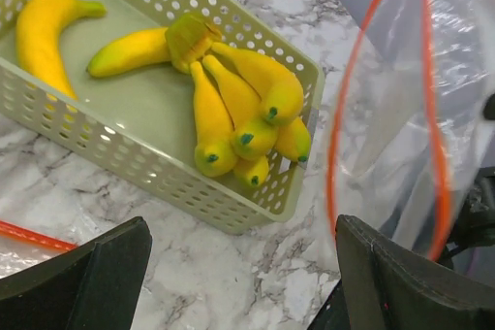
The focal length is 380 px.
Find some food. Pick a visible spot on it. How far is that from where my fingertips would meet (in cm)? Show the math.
Where the fingertips would meet: pixel (241, 224), depth ≈ 14.9 cm
Food: pixel (139, 49), depth ≈ 36.0 cm
Ahead = object depth − fingertip depth = 36.0 − 14.9 = 21.1 cm
Right of the fingertips ≈ -10.8 cm
Down from the fingertips ≈ -13.9 cm
Total distance = √(ahead² + right² + down²) = √(21.1² + (-10.8)² + (-13.9)²) = 27.5 cm
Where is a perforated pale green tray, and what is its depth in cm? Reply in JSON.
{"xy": [133, 122], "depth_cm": 36.5}
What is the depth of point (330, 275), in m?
0.433
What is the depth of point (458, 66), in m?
0.194
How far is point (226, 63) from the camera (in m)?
0.379
